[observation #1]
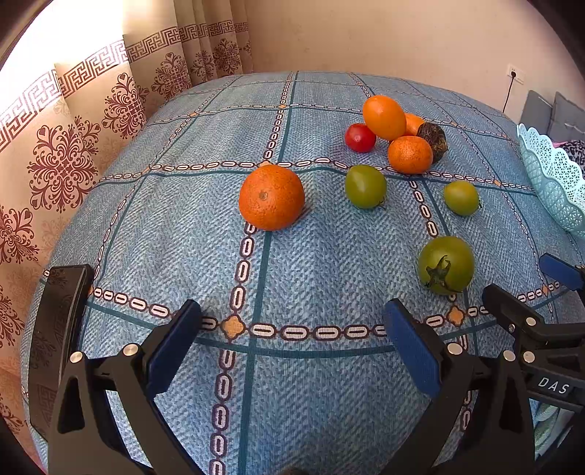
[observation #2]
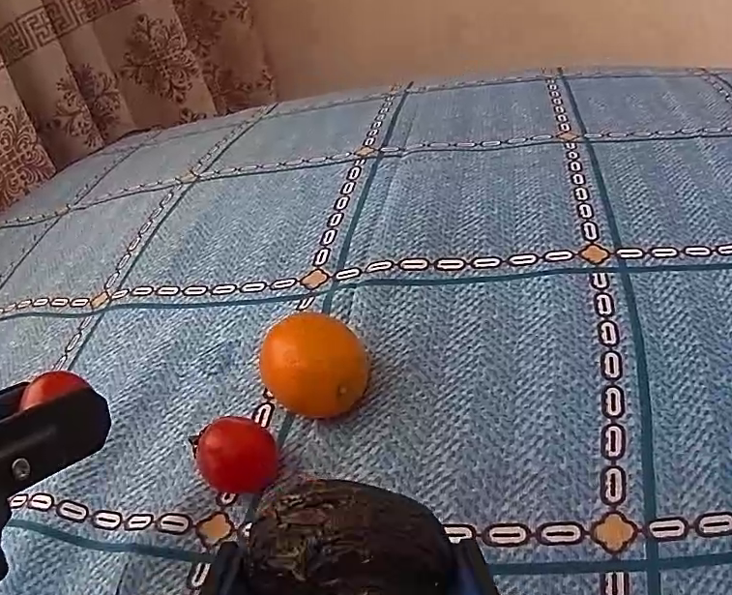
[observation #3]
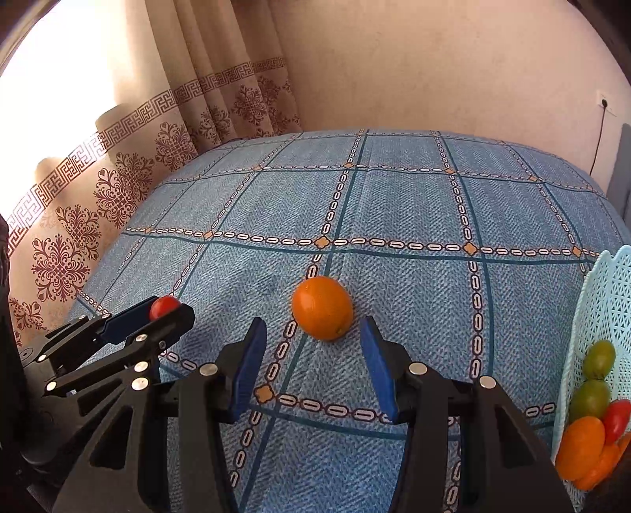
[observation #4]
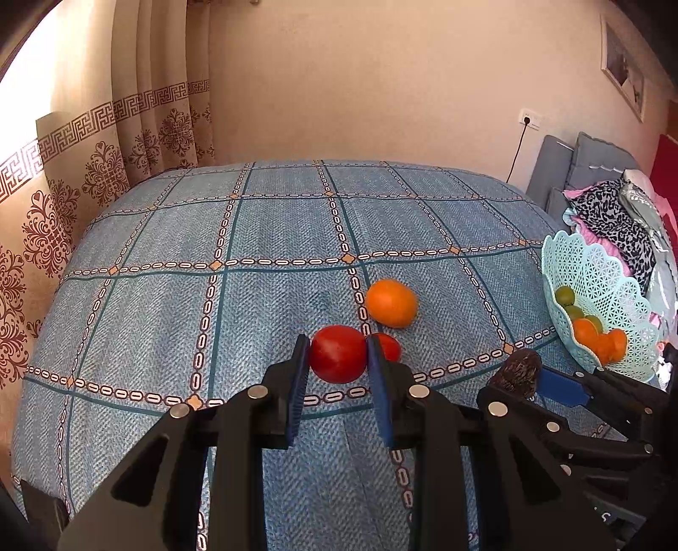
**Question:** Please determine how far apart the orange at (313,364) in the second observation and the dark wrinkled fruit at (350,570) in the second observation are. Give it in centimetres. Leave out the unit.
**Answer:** 10.7

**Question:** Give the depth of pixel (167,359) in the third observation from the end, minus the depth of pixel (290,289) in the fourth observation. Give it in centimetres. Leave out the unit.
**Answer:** 3.8

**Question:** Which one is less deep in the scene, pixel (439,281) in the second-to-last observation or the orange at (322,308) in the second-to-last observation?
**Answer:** orange at (322,308) in the second-to-last observation

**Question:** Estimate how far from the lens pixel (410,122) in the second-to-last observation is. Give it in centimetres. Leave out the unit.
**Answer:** 83.8

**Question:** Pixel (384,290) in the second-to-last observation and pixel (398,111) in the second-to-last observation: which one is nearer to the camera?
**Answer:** pixel (384,290) in the second-to-last observation

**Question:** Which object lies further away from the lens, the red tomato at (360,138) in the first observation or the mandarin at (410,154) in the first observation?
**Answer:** red tomato

